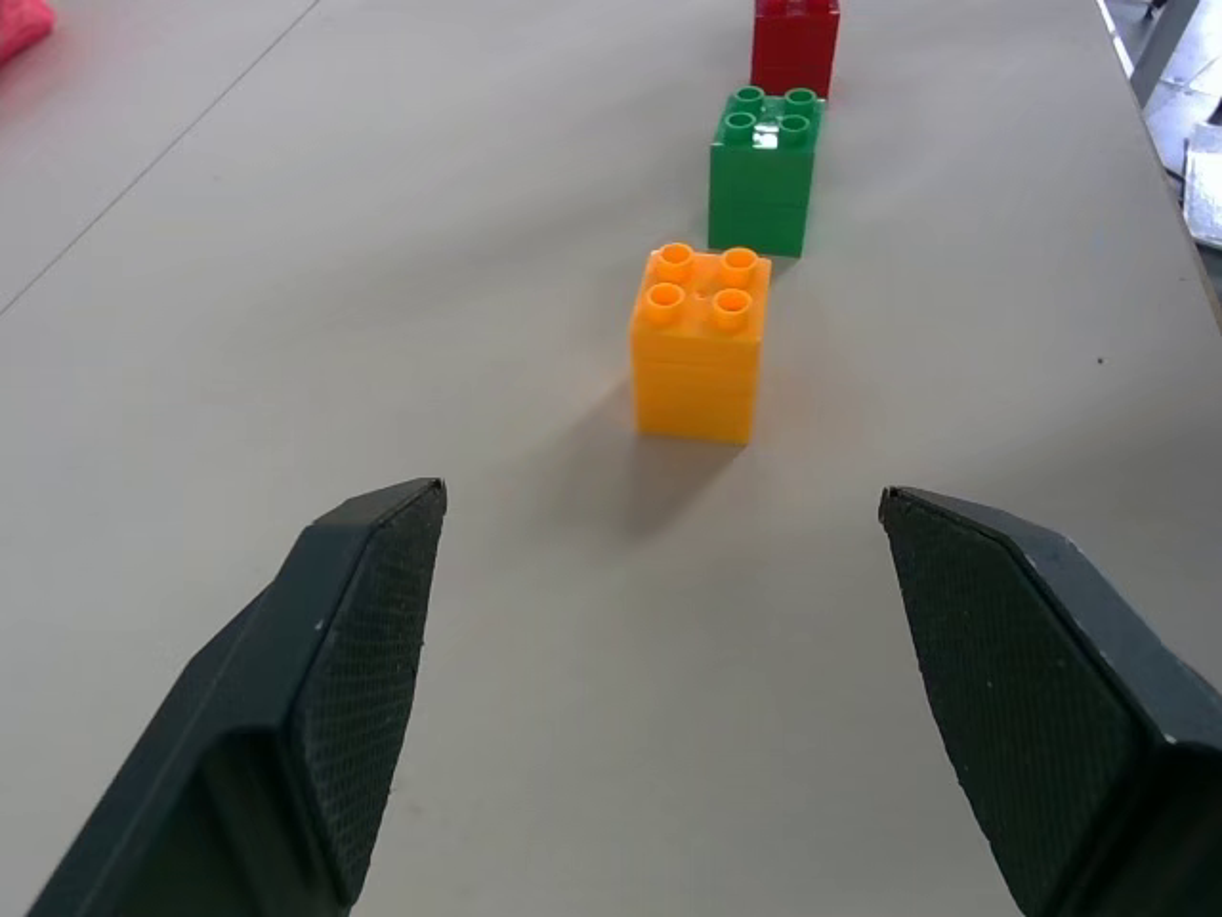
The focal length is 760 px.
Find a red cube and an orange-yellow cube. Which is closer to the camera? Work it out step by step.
Red cube: at (797, 42), depth ≈ 28.7 cm
Orange-yellow cube: at (701, 342), depth ≈ 17.7 cm
Compare the depths: 17.7 < 28.7
Answer: orange-yellow cube
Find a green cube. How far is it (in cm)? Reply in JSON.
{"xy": [764, 170], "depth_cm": 22.7}
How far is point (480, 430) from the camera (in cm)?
21.0
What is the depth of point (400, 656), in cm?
7.6
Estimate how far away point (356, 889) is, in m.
0.067
